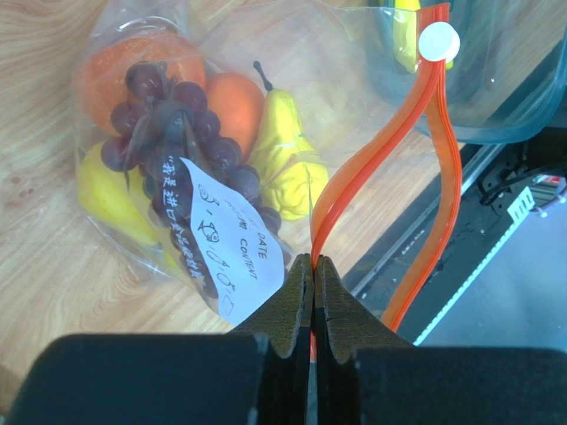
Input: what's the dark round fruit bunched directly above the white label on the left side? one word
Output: grapes
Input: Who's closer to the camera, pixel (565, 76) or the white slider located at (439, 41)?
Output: Pretty sure it's the white slider located at (439, 41).
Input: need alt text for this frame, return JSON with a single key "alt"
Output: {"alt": "Gripper holding the orange-edged opening of a clear plastic bag with fruit inside, beside a blue bin"}
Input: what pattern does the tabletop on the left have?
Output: light wood grain
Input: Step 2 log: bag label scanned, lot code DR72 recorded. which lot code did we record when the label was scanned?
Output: The recorded lot code was DR72.
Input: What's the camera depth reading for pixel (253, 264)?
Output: The depth is 18.7 cm.
